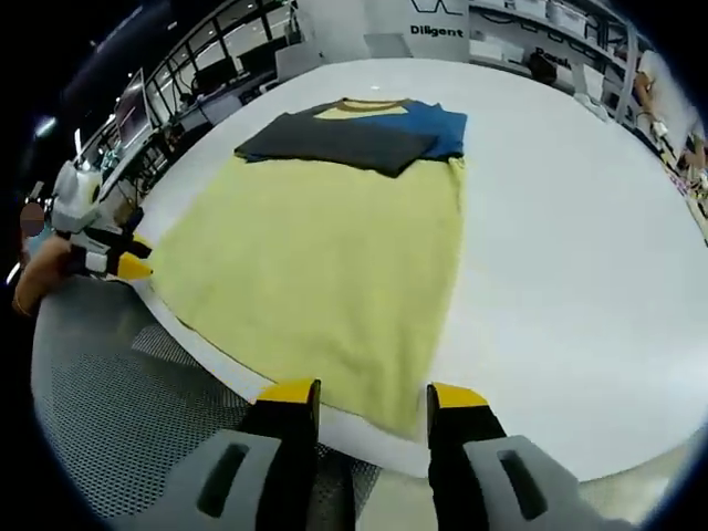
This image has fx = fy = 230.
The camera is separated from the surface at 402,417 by 112 mm.
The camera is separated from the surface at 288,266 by 175 mm.
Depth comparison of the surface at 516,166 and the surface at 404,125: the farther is the surface at 404,125.
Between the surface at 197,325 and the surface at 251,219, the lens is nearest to the surface at 197,325.
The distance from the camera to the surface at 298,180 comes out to 230 mm.
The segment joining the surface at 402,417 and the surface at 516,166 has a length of 269 mm.
